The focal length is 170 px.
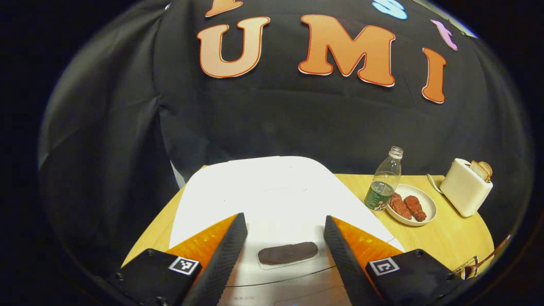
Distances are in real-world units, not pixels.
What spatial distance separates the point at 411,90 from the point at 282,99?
1.702ft

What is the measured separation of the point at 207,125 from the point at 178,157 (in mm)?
298

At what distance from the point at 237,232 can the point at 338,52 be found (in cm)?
62.2

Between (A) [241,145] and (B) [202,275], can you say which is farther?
(A) [241,145]

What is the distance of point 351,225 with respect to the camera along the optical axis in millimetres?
116

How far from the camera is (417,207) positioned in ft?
1.049

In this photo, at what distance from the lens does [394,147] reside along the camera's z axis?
0.881 feet

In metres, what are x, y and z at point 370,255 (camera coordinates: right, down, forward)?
(0.061, 0.073, 0.071)

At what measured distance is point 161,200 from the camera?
0.727 m

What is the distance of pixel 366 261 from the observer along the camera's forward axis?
6.6cm

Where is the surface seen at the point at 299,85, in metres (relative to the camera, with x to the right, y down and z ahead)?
(0.092, -0.267, 0.527)

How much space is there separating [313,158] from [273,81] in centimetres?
36.8

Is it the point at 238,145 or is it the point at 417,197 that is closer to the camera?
the point at 417,197

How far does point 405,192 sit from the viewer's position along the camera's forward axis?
402mm

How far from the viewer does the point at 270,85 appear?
21.59 inches

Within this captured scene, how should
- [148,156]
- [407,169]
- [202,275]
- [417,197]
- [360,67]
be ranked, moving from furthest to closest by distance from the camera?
[148,156] > [407,169] > [360,67] > [417,197] > [202,275]

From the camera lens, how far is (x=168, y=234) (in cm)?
31.3
